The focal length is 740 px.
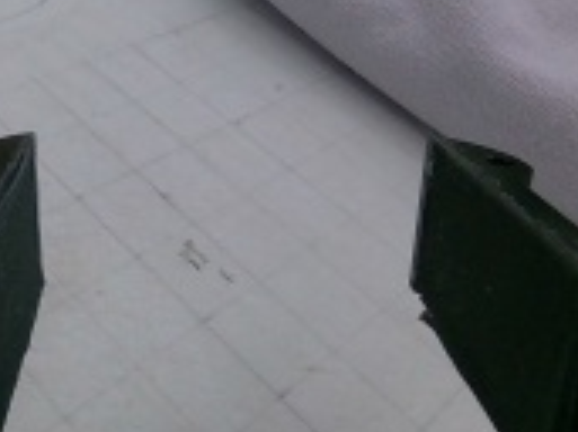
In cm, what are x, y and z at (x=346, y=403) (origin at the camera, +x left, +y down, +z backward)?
(-1.2, 4.1, -16.9)

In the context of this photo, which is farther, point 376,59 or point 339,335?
point 376,59

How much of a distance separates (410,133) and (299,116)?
0.04 meters

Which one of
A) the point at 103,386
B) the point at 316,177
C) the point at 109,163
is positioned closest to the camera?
the point at 103,386

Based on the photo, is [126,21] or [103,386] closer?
[103,386]

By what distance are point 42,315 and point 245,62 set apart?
126 mm

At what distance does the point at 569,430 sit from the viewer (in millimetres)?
80

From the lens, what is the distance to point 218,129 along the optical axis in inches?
8.74

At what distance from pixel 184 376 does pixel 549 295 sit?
0.10 meters

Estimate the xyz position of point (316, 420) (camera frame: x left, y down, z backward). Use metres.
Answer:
(-0.005, 0.043, -0.163)

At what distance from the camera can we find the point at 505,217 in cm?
8.8

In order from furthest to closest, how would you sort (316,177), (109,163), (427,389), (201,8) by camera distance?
(201,8)
(316,177)
(109,163)
(427,389)

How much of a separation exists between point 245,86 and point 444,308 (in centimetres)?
15.3

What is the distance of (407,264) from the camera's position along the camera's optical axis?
204 millimetres

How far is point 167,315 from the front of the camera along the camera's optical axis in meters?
0.17

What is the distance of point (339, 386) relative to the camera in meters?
0.17

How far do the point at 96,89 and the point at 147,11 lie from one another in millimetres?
53

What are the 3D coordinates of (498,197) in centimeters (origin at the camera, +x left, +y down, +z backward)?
(-2.3, -0.2, -8.9)

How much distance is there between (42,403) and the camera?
146 mm

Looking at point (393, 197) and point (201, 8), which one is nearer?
point (393, 197)

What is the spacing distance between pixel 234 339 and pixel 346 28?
4.90 inches

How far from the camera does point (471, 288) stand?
0.315 ft

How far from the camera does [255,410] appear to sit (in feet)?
0.53
